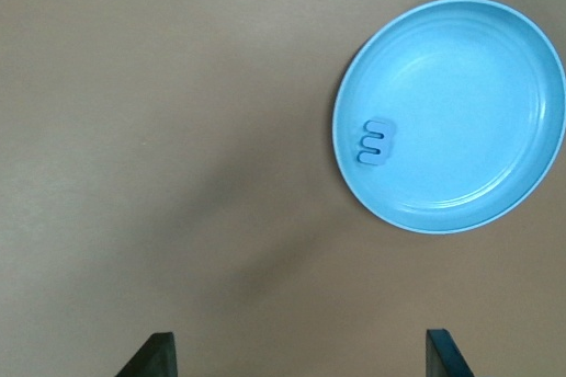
Measured sideways from the fingers, the position of the light blue plate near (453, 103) is 11.9 cm to the right.
Along the camera's viewing axis, the light blue plate is 36.5 cm out.
